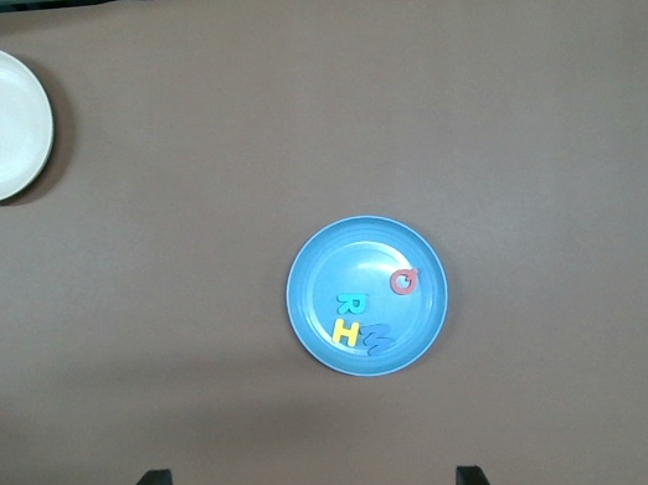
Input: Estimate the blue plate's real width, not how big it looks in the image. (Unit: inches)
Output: 7.8 inches
